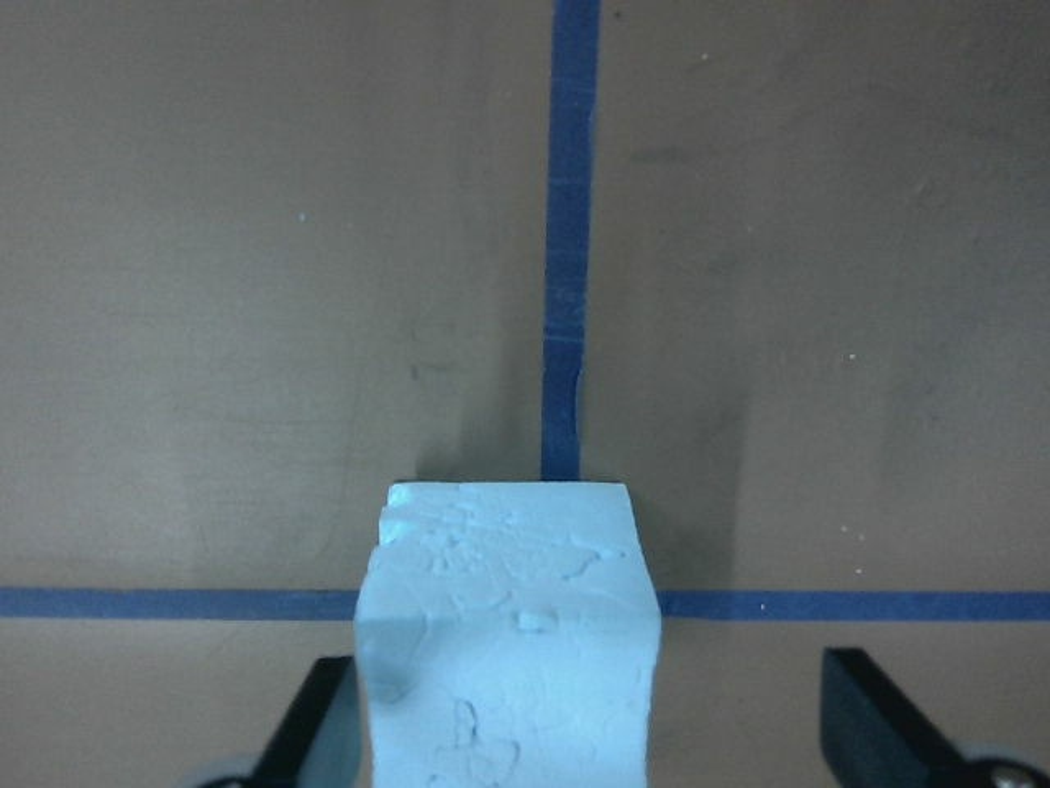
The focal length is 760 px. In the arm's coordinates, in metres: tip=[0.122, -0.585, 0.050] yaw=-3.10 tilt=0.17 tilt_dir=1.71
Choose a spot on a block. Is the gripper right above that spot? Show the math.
Block: at (509, 614)
Going straight down, the gripper lands at: (584, 668)
Error right in the image ≈ -0.015 m
Error up in the image ≈ 0.019 m
Image right, in the arm's axes = (cos(yaw), sin(yaw)) = (cos(-3.10), sin(-3.10)) = (-0.999, -0.042)
Image up, in the arm's axes = (-sin(yaw), cos(yaw)) = (0.042, -0.999)
Move = error right × image right + error up × image up = -0.015 × (-0.999, -0.042) + 0.019 × (0.042, -0.999) = (0.016, -0.018) m
Target = tip + move = (0.122, -0.585) + (0.016, -0.018) = (0.138, -0.603) m
Distance to move = √(0.016² + (-0.018)²) = 0.024 m
Lined up (within 0.02 m)? 0.024 ≥ 0.02, so no
